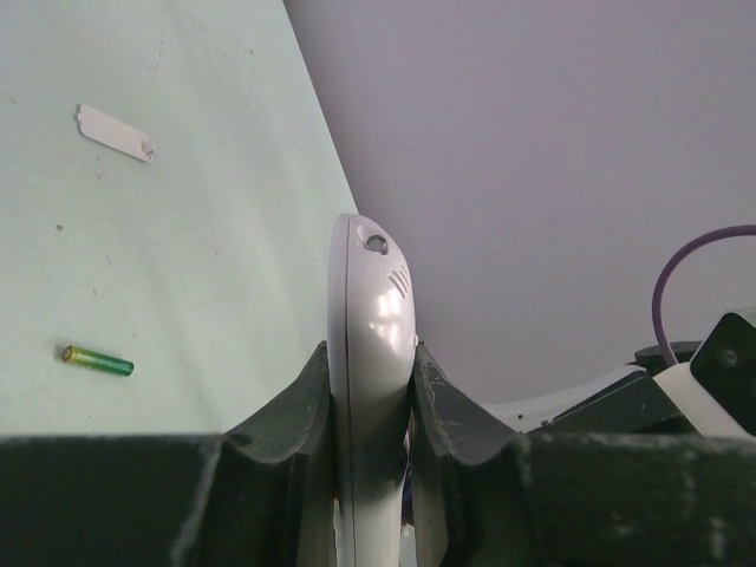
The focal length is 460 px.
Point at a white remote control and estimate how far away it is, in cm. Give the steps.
Location: (372, 320)
Opposite edges: (330, 390), (408, 390)
Size in pixels = 408 - 330 = 78 px
True size ≈ 1.8 cm
Distance = focal length × true size / size in pixels = 460 × 1.8 / 78 = 10.6 cm
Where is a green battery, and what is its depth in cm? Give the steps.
Location: (98, 360)
Opposite edges: (62, 352), (133, 370)
Size in pixels = √((133 - 62)² + (370 - 352)²) = 73 px
True size ≈ 4.4 cm
Distance = focal length × true size / size in pixels = 460 × 4.4 / 73 = 27.7 cm
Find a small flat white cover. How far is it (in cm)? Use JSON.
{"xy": [113, 131], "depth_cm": 36.1}
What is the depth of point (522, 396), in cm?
83.2
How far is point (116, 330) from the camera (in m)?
0.32
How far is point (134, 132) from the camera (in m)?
0.38
